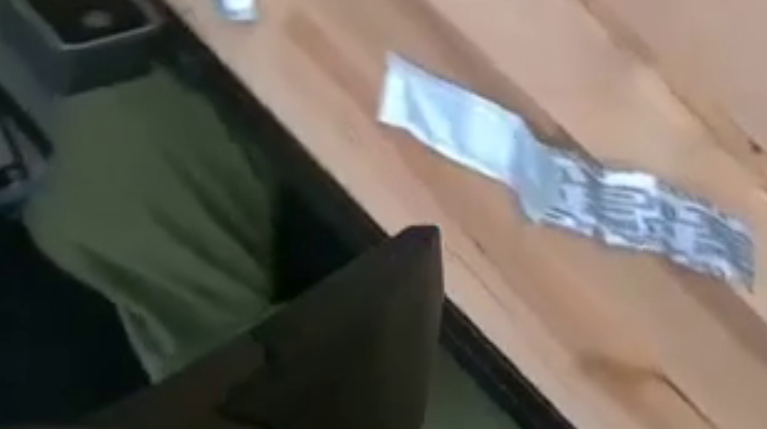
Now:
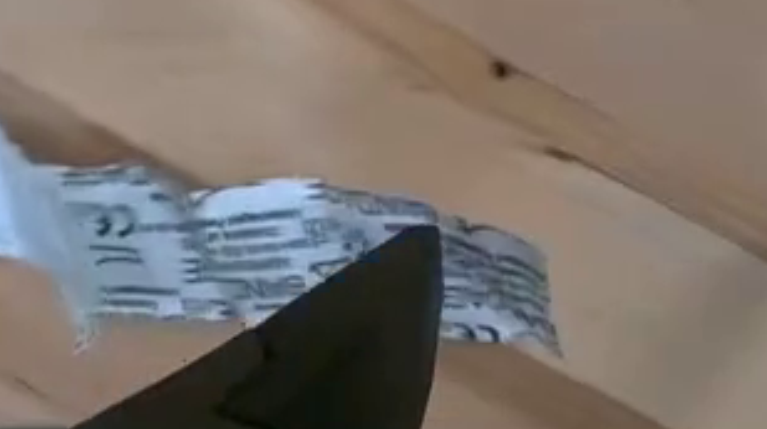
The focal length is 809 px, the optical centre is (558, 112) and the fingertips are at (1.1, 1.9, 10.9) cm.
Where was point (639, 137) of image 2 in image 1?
out of view
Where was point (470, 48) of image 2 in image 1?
[744, 137]
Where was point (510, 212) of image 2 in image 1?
[744, 215]
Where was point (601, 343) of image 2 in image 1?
out of view
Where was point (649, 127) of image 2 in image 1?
out of view
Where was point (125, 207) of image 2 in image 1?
[565, 169]
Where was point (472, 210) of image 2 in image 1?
[727, 209]
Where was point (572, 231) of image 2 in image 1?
out of view
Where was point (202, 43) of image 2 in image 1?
[622, 105]
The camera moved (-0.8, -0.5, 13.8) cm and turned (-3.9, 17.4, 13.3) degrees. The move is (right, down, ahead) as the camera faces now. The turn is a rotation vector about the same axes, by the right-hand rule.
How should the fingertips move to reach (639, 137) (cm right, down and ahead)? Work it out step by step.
Same point in image 1: out of view, so can't triangulate
Estimated depth ≈ 11.3 cm
Right of the camera = (x - centre x) × depth / focal length = (639 - 558) × 11.3 / 809 = 1.1 cm
Down from the camera = (y - centre y) × depth / focal length = (137 - 112) × 11.3 / 809 = 0.3 cm
From the fingertips = (right, down, depth) - fingertips = (1.1, 0.3, 11.3) - (1.1, 1.9, 10.9) = (0.0, -1.6, 0.4) cm
Between the fingers? maybe
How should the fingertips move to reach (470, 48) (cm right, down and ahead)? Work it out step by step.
Same point in image 1: (744, 137)
Lens distortion: small, but the shift is too small to rely on once the turn is undone
Estimated depth ≈ 11.1 cm
Right of the camera = (x - centre x) × depth / focal length = (470 - 558) × 11.1 / 809 = -1.2 cm
Down from the camera = (y - centre y) × depth / focal length = (48 - 112) × 11.1 / 809 = -0.9 cm
From the fingertips = (right, down, depth) - fingertips = (-1.2, -0.9, 11.1) - (1.1, 1.9, 10.9) = (-2.3, -2.8, 0.2) cm
Between the fingers? no
